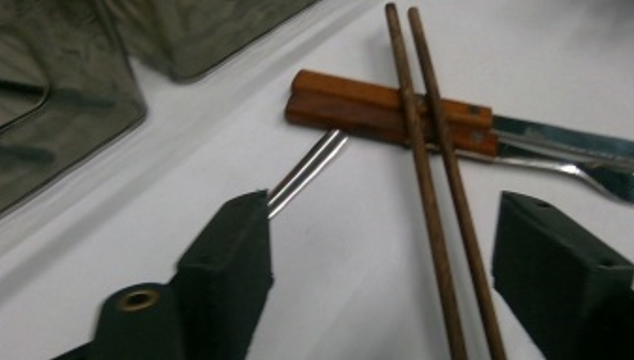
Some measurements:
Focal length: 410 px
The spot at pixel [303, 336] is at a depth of 130 mm.
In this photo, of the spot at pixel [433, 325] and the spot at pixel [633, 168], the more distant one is the spot at pixel [633, 168].
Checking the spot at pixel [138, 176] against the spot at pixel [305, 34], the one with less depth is the spot at pixel [138, 176].
